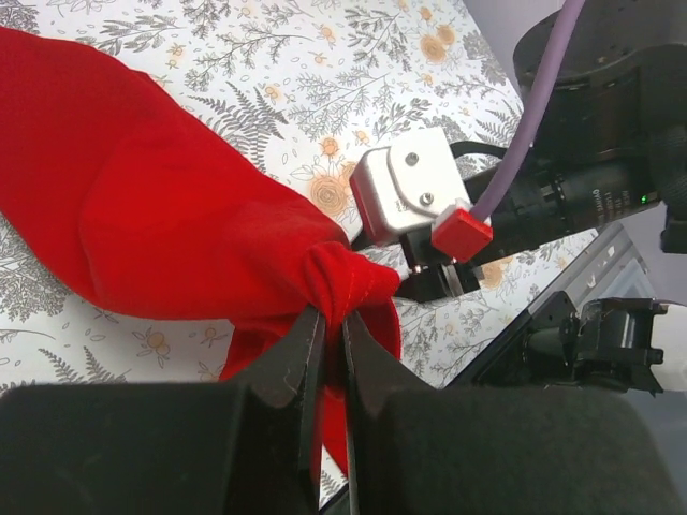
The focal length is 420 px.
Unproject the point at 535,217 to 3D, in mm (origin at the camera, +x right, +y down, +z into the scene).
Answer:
(112, -25, 235)

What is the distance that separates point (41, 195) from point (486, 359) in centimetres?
45.1

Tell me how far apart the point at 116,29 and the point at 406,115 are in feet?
1.029

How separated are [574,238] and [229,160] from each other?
0.492 meters

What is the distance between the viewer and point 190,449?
3.2cm

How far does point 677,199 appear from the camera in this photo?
0.199 meters

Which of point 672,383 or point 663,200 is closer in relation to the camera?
point 663,200

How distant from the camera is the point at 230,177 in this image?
34.6 cm

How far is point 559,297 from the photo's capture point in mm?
541

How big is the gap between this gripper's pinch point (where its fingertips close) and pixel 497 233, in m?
0.137

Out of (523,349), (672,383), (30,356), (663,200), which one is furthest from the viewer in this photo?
(523,349)

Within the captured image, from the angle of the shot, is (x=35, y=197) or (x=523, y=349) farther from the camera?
(x=523, y=349)

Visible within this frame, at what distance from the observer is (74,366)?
30.6 centimetres

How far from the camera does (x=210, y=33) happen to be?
41.8 centimetres

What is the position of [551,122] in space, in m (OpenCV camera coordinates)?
(0.102, -0.066, 0.198)

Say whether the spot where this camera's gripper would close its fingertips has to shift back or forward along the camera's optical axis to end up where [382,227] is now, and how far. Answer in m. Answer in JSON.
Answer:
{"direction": "forward", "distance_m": 0.035}

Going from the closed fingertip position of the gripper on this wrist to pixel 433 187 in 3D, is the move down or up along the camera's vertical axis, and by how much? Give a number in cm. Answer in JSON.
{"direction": "up", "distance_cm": 5.1}

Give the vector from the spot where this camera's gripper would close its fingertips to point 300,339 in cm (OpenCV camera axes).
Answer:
(-0.7, 0.2, -4.4)

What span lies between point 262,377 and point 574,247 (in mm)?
617

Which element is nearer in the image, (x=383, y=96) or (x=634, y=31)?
(x=634, y=31)

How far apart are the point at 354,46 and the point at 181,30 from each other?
0.197 meters

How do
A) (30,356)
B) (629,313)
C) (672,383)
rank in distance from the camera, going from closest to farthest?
(30,356) < (672,383) < (629,313)

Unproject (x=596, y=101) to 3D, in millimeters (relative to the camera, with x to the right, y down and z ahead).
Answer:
(113, -70, 181)

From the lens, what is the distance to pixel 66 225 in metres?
0.304

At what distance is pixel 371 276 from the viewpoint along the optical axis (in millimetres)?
138

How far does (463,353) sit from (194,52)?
16.34 inches

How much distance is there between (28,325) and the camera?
0.984 feet
